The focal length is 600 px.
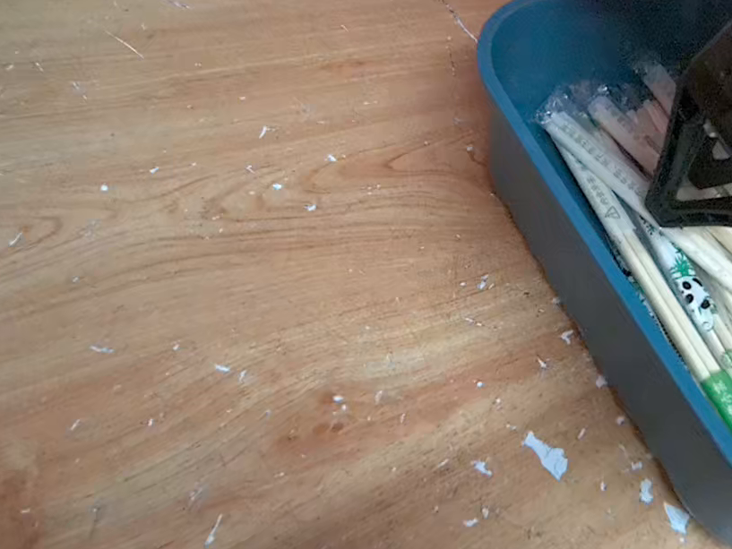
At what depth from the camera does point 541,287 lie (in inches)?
10.02

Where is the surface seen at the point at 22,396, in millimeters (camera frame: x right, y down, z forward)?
(-104, 37, 243)

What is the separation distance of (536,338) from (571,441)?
0.140ft

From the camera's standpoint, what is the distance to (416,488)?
0.215m

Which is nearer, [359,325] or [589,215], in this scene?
[359,325]

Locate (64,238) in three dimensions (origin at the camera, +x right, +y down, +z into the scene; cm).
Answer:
(-10.6, -1.3, 27.7)

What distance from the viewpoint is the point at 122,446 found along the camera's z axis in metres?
0.231

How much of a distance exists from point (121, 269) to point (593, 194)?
0.195 metres

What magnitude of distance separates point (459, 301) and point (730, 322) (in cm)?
11.9

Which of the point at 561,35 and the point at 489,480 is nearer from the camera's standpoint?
the point at 489,480

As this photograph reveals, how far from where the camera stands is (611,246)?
0.261 m

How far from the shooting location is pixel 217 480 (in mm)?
223

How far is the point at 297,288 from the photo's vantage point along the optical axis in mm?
260

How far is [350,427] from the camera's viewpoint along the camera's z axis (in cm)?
22.8

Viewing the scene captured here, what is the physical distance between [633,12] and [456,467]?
0.719 ft

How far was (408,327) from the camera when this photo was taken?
0.813 ft

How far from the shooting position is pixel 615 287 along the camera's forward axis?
0.184 meters

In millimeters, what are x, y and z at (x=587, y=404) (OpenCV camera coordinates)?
(86, 48, 225)

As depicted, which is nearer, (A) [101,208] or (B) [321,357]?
(B) [321,357]

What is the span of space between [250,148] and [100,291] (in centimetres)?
8.2

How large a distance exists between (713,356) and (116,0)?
33.0cm

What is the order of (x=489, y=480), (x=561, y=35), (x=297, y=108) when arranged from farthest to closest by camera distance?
(x=297, y=108), (x=561, y=35), (x=489, y=480)

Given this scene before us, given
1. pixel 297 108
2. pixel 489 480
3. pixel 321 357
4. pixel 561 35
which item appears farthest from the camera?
pixel 297 108
